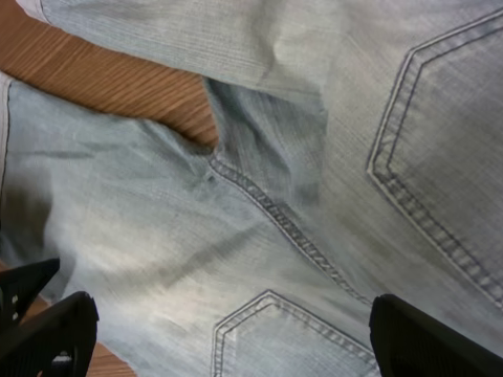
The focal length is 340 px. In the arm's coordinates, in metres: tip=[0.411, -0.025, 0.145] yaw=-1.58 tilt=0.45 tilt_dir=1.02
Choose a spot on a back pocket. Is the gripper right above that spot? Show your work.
Back pocket: at (469, 162)
Where the gripper would land: (319, 198)
Error right in the image ≈ 0.084 m
Error up in the image ≈ 0.029 m
Image right, in the arm's axes = (cos(yaw), sin(yaw)) = (cos(-1.58), sin(-1.58)) = (-0.009, -1.000)
Image up, in the arm's axes = (-sin(yaw), cos(yaw)) = (1.000, -0.009)
Move = error right * image right + error up * image up = 0.084 * (-0.009, -1.000) + 0.029 * (1.000, -0.009) = (0.028, -0.084) m
Target = tip + move = (0.411, -0.025) + (0.028, -0.084) = (0.439, -0.109) m
Distance to move = sqrt(0.028^2 + (-0.084)^2) = 0.089 m
Lined up (within 0.02 m)? 0.089 >= 0.02, so no
